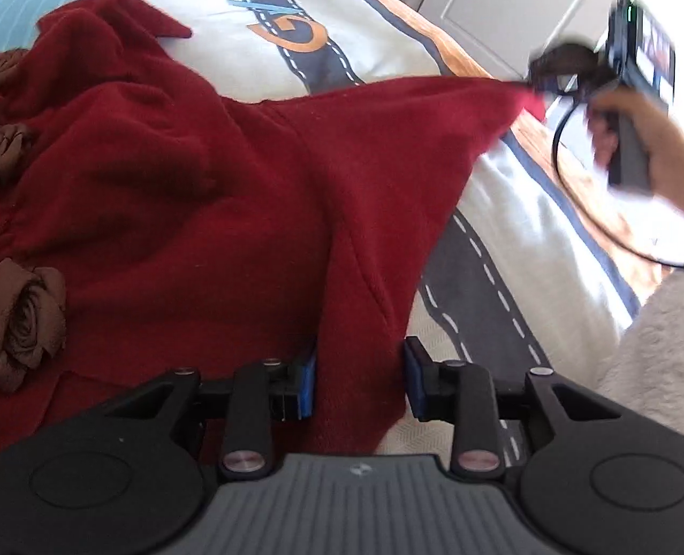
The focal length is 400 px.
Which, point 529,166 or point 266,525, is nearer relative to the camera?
point 266,525

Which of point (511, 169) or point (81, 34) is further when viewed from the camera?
point (511, 169)

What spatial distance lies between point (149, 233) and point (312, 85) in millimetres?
190

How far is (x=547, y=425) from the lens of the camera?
0.069 m

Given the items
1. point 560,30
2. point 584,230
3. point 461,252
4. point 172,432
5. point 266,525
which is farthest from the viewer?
point 560,30

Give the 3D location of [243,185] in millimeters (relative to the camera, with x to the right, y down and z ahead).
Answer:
(-43, -39, 167)

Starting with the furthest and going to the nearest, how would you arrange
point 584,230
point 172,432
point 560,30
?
point 560,30 > point 584,230 > point 172,432

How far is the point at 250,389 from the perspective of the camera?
90mm

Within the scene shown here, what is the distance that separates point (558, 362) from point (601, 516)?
0.188 metres

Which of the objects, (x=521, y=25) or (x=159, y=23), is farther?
(x=521, y=25)

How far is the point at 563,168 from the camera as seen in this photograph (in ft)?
1.184

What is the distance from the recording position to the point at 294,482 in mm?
57

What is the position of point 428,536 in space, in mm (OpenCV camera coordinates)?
(11, 35, 45)

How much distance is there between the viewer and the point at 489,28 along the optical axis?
1.331m

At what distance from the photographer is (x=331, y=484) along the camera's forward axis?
2.24 inches

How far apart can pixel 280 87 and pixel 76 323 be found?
21.4cm

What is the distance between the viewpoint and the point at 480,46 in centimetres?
139.8

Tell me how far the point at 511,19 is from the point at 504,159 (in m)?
1.404

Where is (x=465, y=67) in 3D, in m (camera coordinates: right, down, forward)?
(0.153, -0.262, 0.433)

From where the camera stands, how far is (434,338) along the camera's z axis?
0.188 m

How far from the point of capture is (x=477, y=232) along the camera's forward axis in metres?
0.245

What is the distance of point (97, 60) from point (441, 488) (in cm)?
23.0

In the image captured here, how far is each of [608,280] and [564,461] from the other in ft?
0.920
